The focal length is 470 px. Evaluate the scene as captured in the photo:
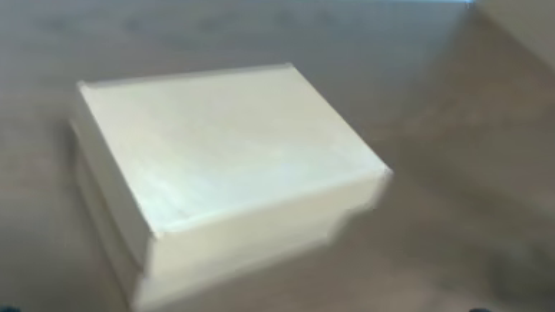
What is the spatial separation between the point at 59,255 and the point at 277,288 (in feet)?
0.557

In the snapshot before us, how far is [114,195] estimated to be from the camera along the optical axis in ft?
0.935

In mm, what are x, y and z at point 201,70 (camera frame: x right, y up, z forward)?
(-91, 100, 548)

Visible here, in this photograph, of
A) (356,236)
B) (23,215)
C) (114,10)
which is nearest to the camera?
(23,215)

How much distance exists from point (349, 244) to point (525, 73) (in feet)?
2.034

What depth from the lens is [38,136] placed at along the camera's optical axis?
0.396 metres

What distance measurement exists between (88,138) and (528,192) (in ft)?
1.738

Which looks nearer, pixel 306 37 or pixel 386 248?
pixel 386 248

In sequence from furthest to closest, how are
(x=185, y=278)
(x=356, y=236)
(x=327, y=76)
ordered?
(x=327, y=76)
(x=356, y=236)
(x=185, y=278)

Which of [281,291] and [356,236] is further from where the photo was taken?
[356,236]

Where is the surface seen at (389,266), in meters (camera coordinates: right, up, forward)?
(0.101, -0.102, 0.433)

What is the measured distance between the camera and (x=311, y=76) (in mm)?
624

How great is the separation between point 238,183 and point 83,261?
13.7 centimetres

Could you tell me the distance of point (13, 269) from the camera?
0.308 meters

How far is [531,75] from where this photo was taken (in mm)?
876

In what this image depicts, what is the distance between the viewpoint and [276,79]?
40.0 cm

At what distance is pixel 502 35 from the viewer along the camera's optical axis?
0.975 meters

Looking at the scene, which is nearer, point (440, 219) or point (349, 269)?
point (349, 269)

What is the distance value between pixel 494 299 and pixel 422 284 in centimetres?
7.7

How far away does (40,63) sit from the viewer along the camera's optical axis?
1.519 feet

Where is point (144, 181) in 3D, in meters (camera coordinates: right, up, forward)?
(-0.080, -0.015, 0.271)

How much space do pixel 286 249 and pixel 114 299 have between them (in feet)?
0.473

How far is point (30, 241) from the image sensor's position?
32.7 centimetres
